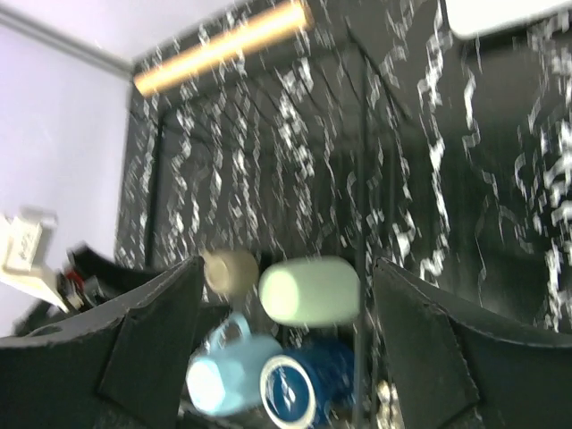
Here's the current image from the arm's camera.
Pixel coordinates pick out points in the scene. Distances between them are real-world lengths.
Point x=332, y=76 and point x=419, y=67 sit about 127 millimetres from each other.
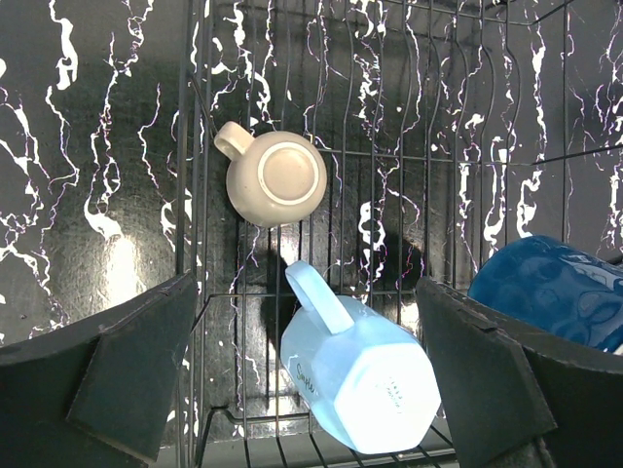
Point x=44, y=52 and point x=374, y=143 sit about 265 millimetres from each other.
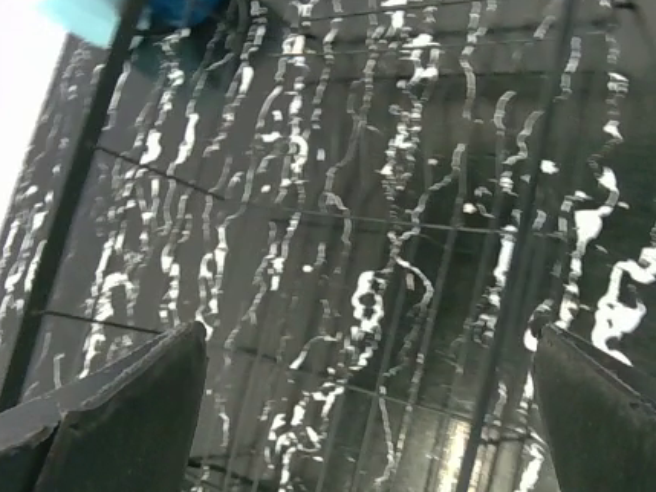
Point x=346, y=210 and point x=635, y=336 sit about 225 millimetres from each other.
